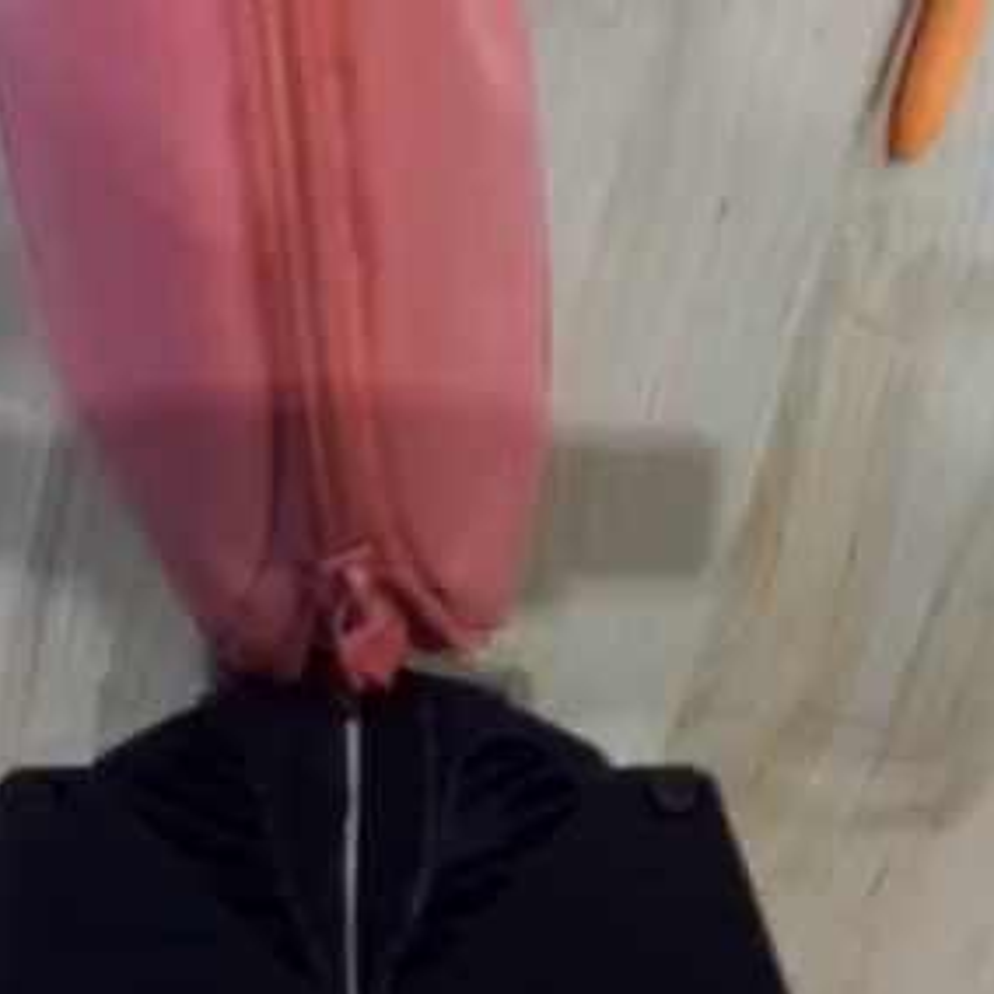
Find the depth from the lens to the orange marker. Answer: approx. 0.238 m
